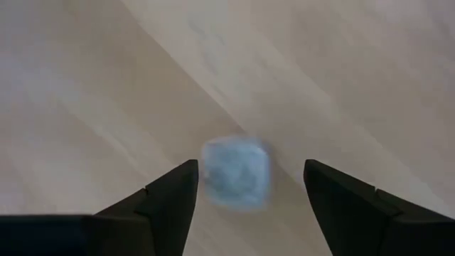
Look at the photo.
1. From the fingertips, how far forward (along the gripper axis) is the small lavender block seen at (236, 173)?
around 17 millimeters
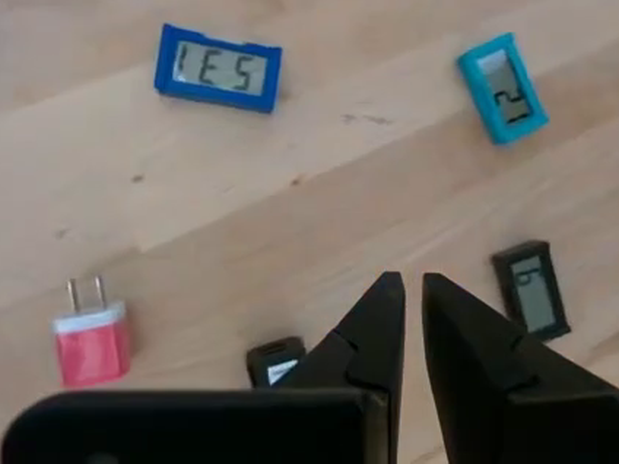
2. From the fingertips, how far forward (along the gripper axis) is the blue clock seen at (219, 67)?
around 163 millimeters
